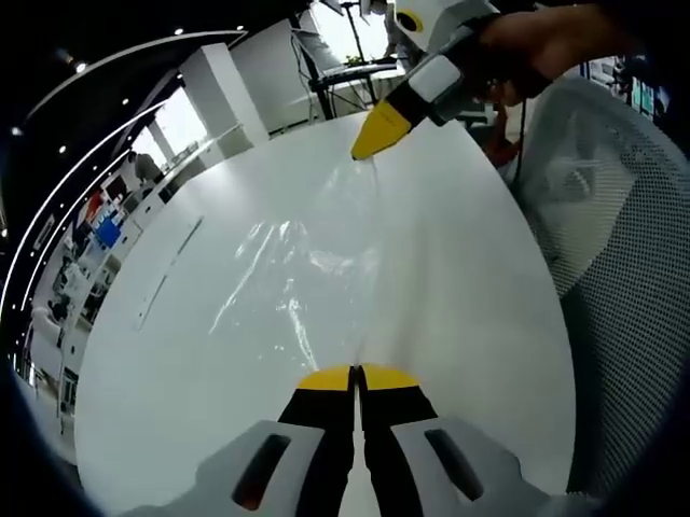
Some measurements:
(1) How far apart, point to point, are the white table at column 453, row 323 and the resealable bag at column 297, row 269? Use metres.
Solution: Just about 0.161m.
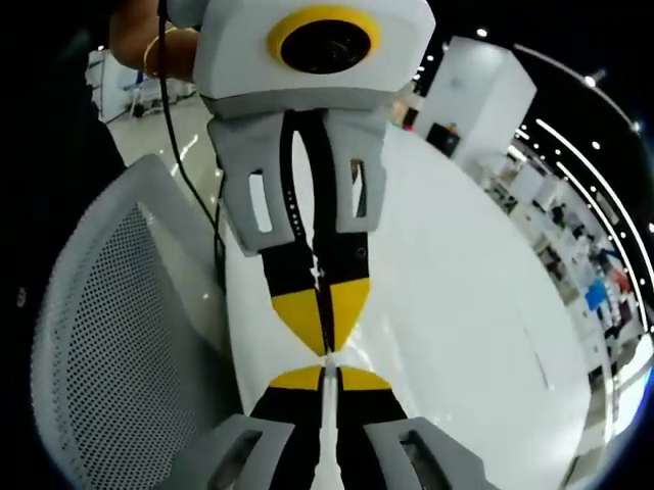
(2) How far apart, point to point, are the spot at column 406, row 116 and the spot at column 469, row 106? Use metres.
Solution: Just about 1.155m.
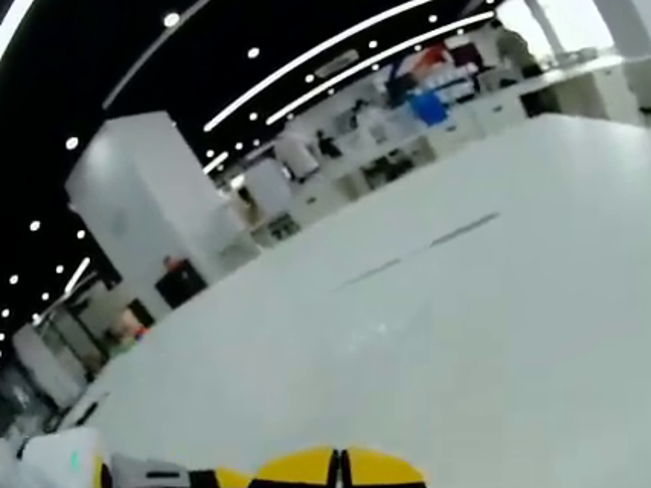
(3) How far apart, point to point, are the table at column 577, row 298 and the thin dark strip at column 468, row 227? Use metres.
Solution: Just about 0.252m.
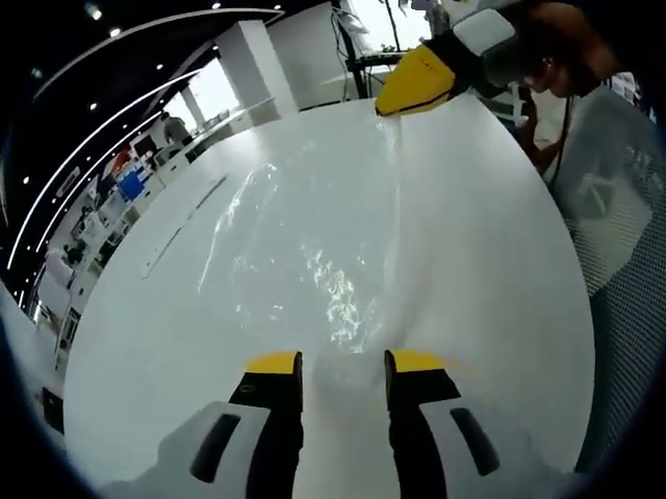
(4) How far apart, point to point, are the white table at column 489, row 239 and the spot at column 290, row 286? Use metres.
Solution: Just about 0.171m.
